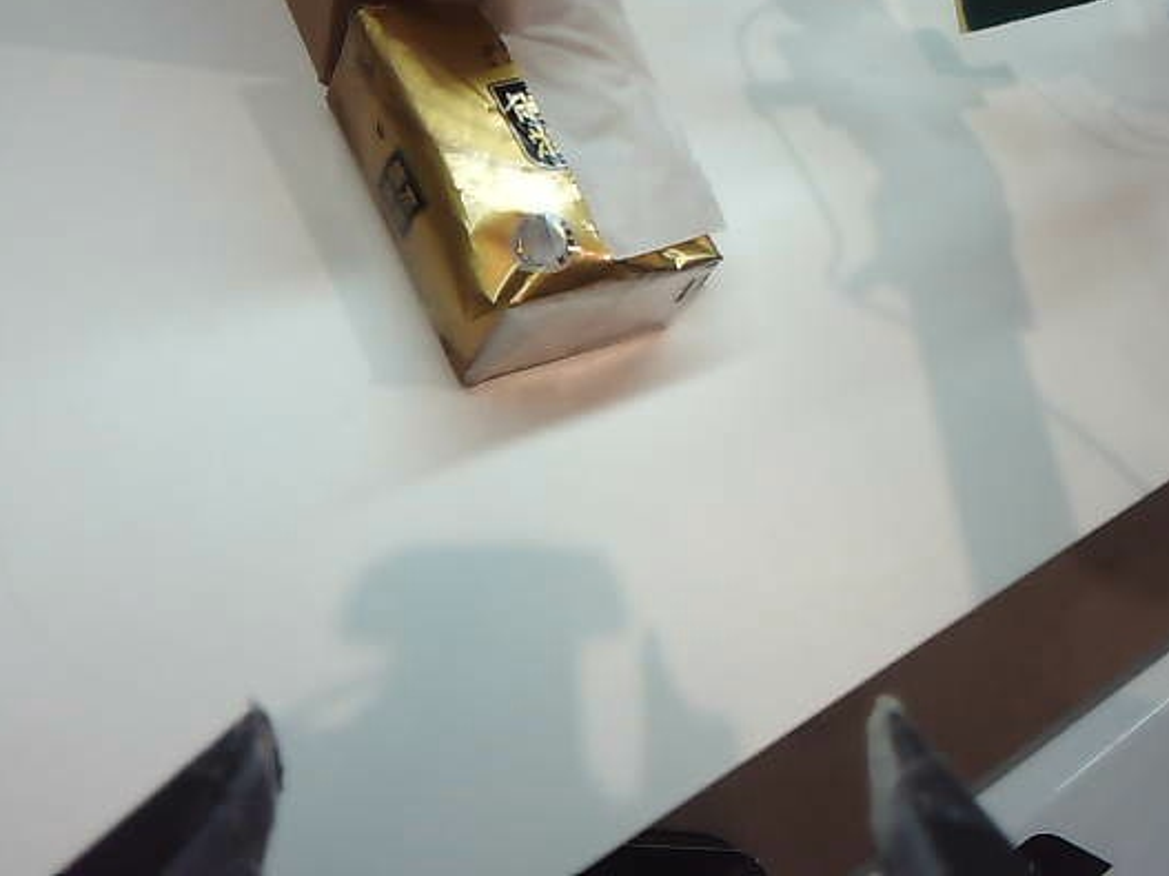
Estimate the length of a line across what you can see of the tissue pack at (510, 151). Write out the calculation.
True size ≈ 14.3 cm
Opposite edges: (440, 4), (602, 344)
Apparent size = √((602 − 440)² + (344 − 4)²) = 377 px
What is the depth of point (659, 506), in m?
0.390
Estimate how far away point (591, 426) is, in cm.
39.4
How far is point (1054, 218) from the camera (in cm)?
58.0
